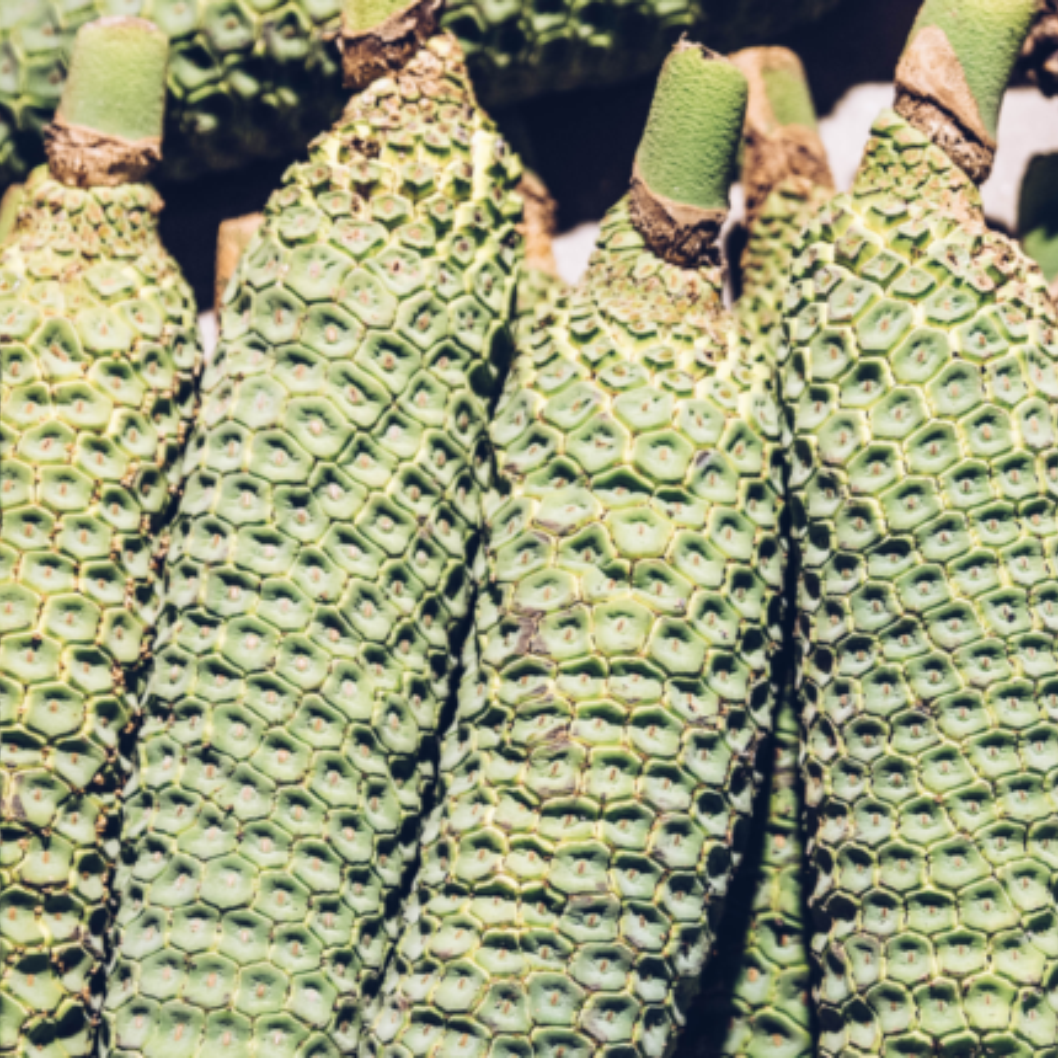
Question: 3 cm of clearance, enough for the fruit stem at (690, 153)?
Answer: Yes

Question: Figure out the length of the fruit stem at (690, 153). Tell me briefly.
Answer: Probably 3.6 cm.

